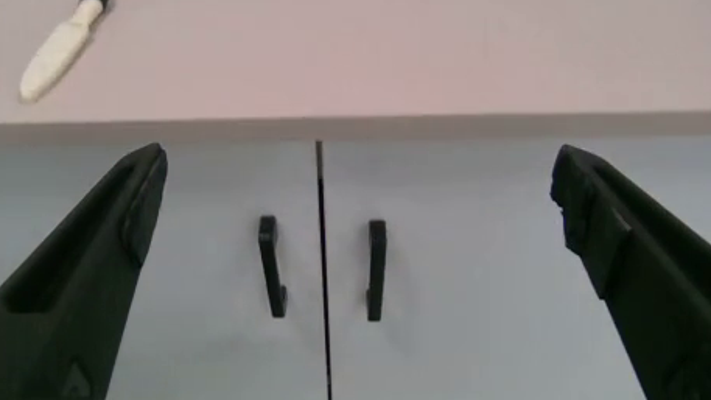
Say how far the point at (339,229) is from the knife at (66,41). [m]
It comes to 0.23 metres.

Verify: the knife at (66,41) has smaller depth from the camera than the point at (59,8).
yes

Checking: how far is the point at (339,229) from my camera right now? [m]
0.35 metres, roughly.

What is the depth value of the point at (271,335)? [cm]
Depth: 44 centimetres.

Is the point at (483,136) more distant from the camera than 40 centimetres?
no

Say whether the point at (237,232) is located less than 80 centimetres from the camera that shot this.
yes

